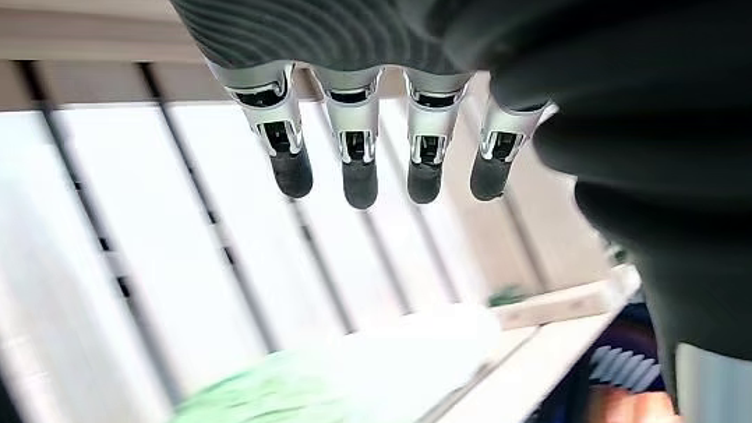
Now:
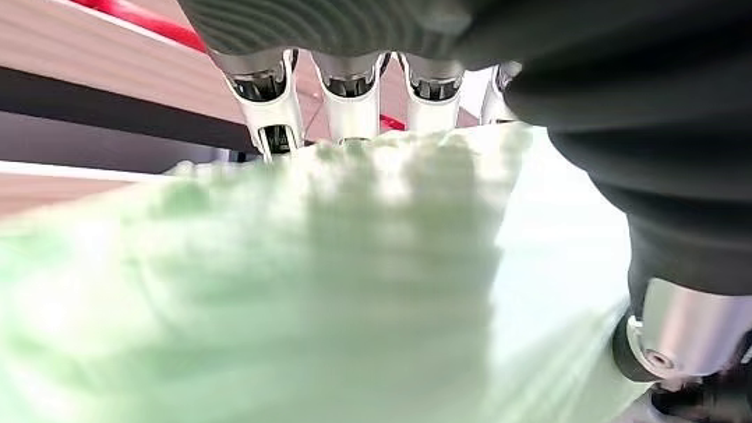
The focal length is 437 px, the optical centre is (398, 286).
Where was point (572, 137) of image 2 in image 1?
on the gripper
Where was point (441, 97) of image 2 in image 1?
on the gripper
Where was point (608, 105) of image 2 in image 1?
on the gripper
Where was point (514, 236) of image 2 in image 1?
out of view
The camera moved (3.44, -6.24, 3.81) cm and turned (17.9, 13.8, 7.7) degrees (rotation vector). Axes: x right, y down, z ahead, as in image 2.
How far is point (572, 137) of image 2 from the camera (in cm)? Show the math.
Match in image 1: it moves with the camera, so can't triangulate
Depth ~ 5.6 cm
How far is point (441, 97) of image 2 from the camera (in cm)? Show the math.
Match in image 1: it moves with the camera, so can't triangulate
Depth ~ 10.5 cm
